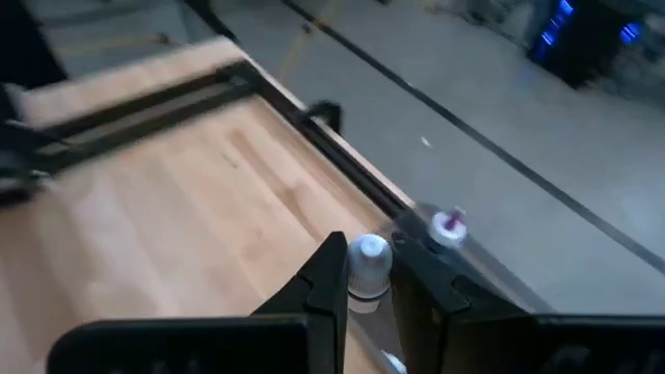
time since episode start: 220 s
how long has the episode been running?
220 seconds

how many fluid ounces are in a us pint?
there are 16 fluid ounces in a us pint.

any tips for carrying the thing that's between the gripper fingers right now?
grip gently, keep it upright

What distance separates the small white-capped bottle at (x=366, y=272) from the camera?
About 0.09 m.

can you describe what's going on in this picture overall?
a black gripper is holding a small white-topped item over a light wooden work surface with black rails on it. another small item with a purplish tip stands nearby, close to the edge. the grey floor beyond has a dark line running across it, and some blue lights glow in the background.

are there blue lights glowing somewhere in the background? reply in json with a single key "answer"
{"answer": "yes"}

From the camera's point of view, is the spot at pixel (x=288, y=82) more than 1 m away? True or false?
True.

